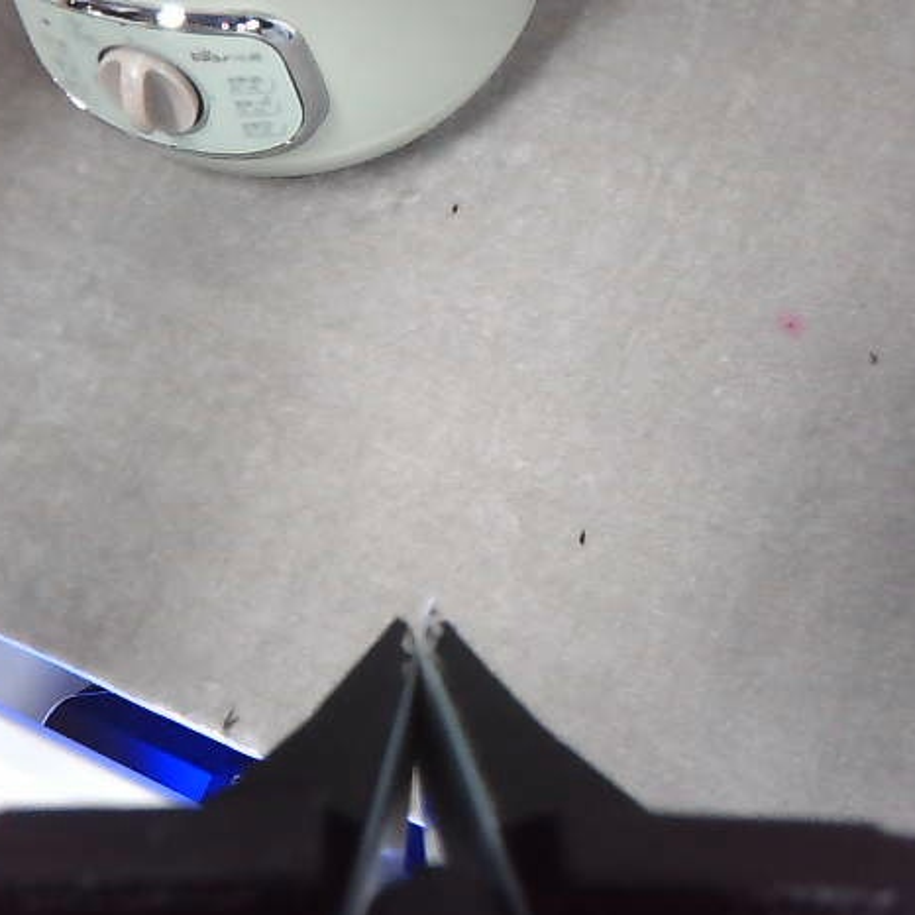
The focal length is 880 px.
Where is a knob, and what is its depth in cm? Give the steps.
Position in the image: (148, 87)
Opposite edges: (121, 110), (176, 69)
Size in the image = √((176 - 121)² + (110 - 69)²) = 69 px
Actual size ≈ 2.7 cm
Depth = focal length × actual size / size in the image = 880 × 2.7 / 69 = 34.4 cm
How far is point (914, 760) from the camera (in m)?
0.339
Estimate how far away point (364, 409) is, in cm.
39.3
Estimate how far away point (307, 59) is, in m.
0.331
